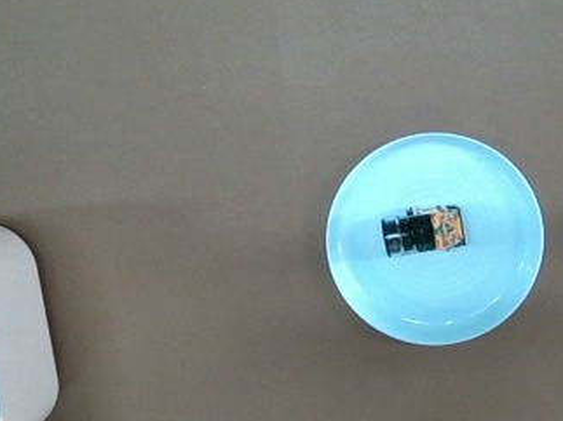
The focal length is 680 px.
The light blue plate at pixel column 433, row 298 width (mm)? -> Just about 185 millimeters.
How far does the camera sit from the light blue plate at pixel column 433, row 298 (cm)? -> It's 59.9 centimeters away.
